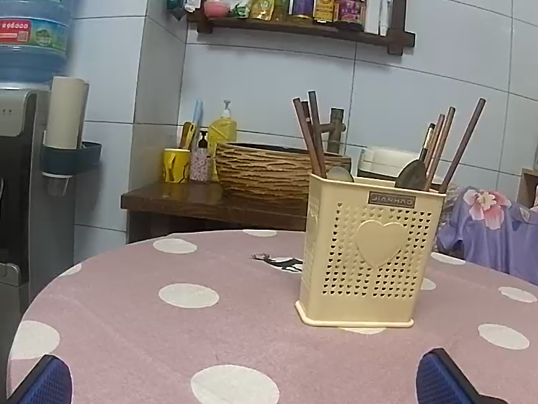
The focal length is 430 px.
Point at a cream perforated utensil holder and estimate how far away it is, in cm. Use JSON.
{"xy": [369, 235], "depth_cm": 42.3}
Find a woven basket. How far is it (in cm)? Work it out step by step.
Position in the image: (256, 171)
Edges: (260, 198), (264, 145)
Apparent span = √((264 − 260)² + (198 − 145)²) = 53 px
Real span ≈ 13.3 cm
Depth = focal length × real span / apparent span = 430 × 13.3 / 53 = 107.9 cm
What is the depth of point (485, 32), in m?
1.260
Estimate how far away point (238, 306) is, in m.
0.480
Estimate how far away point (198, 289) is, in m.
0.513
